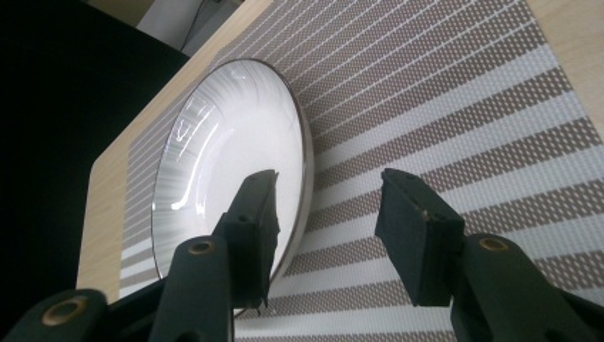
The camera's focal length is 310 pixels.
For the plate at (227,150) versus the placemat at (463,107), closer to the camera is the placemat.
Pixel (57,54) sits 118 centimeters from the camera.
The z-distance from the camera to pixel (311,20) is 23 centimeters.
Given pixel (506,161) and pixel (33,168), the farther one from the lens is pixel (33,168).
The distance from pixel (506,161) to the placemat at (463,107) is 3 centimeters.
The extra depth of pixel (39,245) over pixel (301,30) is 94 centimeters.
The depth at pixel (408,94) is 16 centimeters.
